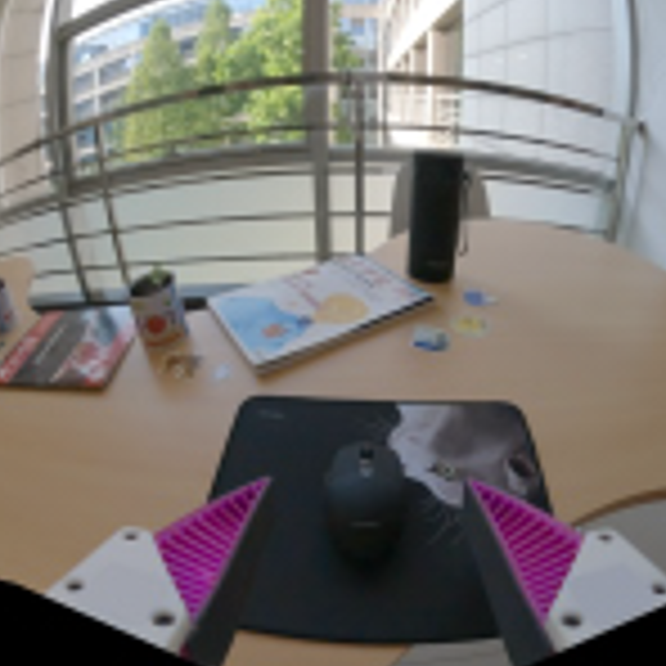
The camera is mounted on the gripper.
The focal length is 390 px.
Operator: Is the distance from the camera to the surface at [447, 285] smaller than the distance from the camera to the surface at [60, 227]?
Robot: yes
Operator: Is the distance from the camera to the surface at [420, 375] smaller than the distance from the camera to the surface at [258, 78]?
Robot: yes
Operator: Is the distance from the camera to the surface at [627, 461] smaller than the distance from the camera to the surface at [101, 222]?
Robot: yes
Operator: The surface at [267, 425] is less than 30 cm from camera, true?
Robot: no
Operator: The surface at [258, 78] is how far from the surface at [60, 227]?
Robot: roughly 148.4 cm
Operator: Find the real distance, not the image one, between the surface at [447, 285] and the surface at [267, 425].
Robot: roughly 38.1 cm
